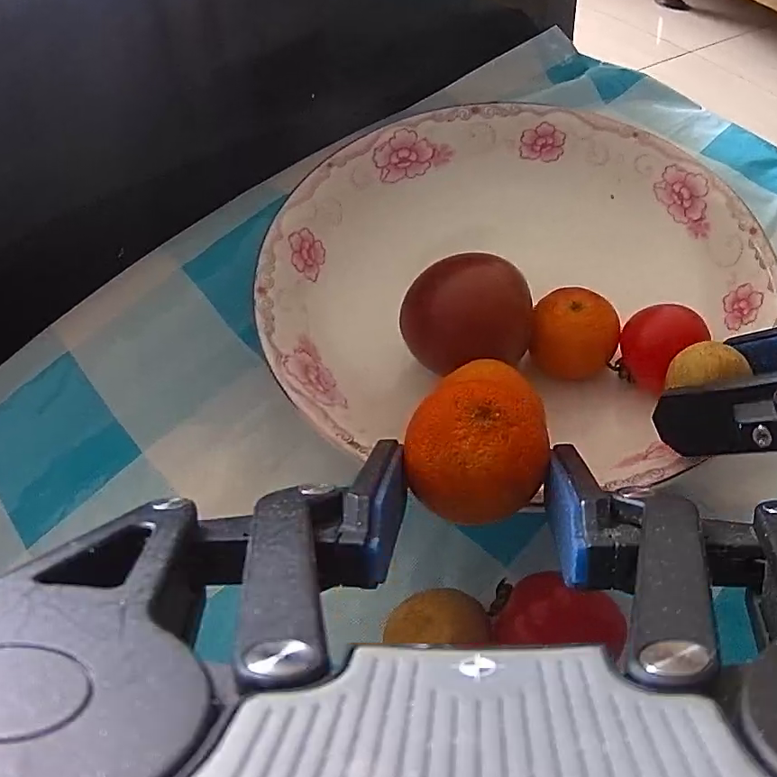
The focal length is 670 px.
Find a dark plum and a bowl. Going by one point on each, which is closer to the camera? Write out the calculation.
Dark plum: pixel (466, 313), depth ≈ 19.8 cm
Bowl: pixel (561, 182), depth ≈ 28.0 cm
Depths: 19.8 < 28.0
Closer to the camera: dark plum
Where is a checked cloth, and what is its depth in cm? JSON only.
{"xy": [47, 425], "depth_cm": 20.5}
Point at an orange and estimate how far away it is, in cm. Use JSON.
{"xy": [477, 452], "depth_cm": 13.9}
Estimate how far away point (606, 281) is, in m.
0.252
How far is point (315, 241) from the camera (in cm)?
24.2
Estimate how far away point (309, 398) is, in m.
0.187
